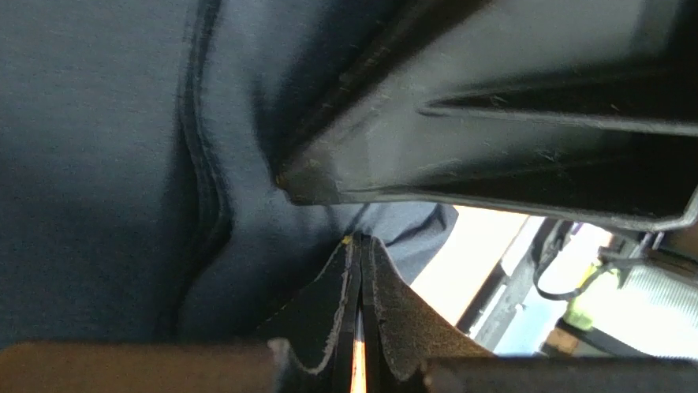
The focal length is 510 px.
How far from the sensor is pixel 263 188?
111 mm

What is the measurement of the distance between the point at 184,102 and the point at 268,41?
0.02m

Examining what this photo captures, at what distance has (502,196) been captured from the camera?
0.10 meters

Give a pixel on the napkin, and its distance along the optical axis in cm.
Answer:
[28,130], 7.1 cm

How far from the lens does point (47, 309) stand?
84 millimetres

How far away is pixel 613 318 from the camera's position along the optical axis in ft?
13.91

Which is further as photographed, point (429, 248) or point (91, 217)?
point (429, 248)

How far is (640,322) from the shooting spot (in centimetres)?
421.6

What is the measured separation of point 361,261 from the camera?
12.1 centimetres

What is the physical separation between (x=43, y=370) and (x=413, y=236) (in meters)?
0.14

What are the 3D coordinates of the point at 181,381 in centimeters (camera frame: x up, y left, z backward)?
(-1.2, 1.0, -3.2)

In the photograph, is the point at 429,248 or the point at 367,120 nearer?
the point at 367,120

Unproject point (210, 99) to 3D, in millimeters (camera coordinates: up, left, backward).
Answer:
(17, 25, -91)

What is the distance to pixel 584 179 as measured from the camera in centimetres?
10.1

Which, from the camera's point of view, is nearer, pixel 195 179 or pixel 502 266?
pixel 195 179

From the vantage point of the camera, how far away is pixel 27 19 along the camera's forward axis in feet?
0.21

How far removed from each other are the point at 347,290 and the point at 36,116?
0.198 feet

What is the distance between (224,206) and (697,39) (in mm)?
89
